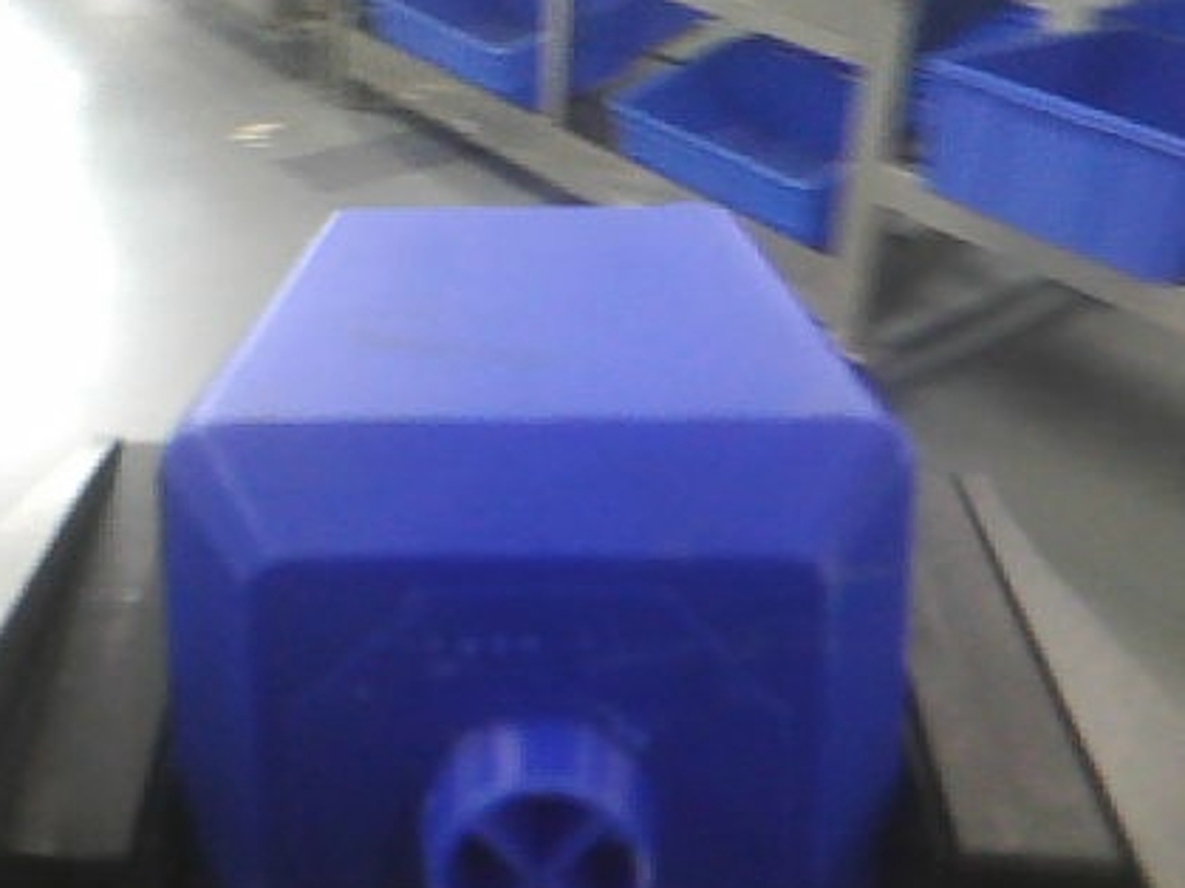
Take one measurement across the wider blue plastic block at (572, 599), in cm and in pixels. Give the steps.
Actual size ≈ 4.2 cm
Edges: (171, 599), (906, 599)
Size in the image = 906 - 171 = 735 px
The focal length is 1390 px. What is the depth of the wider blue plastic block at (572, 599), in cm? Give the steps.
Distance = focal length × actual size / size in the image = 1390 × 4.2 / 735 = 7.9 cm
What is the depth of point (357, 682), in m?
0.077
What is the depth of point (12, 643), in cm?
8.5
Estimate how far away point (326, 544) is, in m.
0.075
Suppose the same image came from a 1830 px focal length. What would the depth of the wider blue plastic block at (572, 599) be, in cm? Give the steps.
Distance = focal length × actual size / size in the image = 1830 × 4.2 / 735 = 10.5 cm
